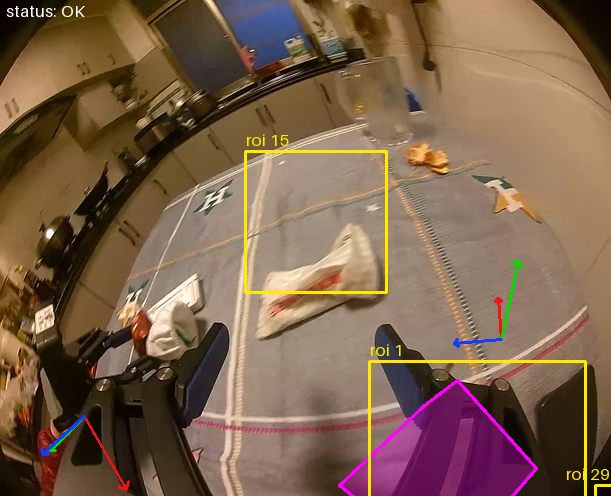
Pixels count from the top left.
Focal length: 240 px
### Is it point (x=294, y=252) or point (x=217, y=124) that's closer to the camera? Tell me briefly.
From the camera's viewpoint, the closer of point (x=294, y=252) and point (x=217, y=124) is point (x=294, y=252).

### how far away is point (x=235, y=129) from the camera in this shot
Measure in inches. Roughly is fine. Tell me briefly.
Point (x=235, y=129) lies at roughly 51 inches from the camera.

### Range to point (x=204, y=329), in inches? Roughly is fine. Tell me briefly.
In camera coordinates, point (x=204, y=329) has a depth of 10 inches.

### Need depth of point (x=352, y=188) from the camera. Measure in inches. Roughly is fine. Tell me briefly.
Relative to the camera, point (x=352, y=188) sits at a depth of 12 inches.

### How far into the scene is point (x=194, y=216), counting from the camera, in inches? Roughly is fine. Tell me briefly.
Along the camera's viewing axis, point (x=194, y=216) is 17 inches out.

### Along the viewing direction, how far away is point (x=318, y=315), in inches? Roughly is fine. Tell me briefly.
The distance between the lens and point (x=318, y=315) is 8 inches.

